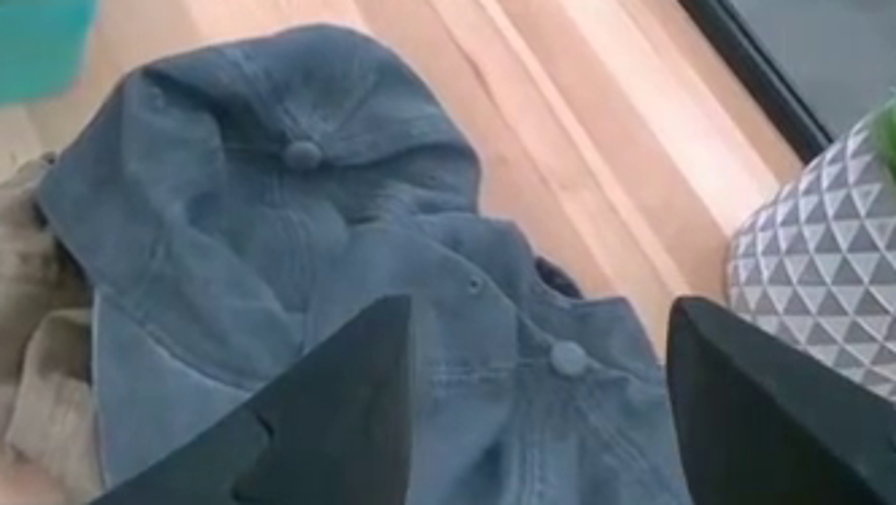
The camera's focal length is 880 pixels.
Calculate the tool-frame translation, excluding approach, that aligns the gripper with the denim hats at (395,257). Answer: left by 3.9 centimetres, then down by 8.4 centimetres
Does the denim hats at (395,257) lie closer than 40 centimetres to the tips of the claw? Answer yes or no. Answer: yes
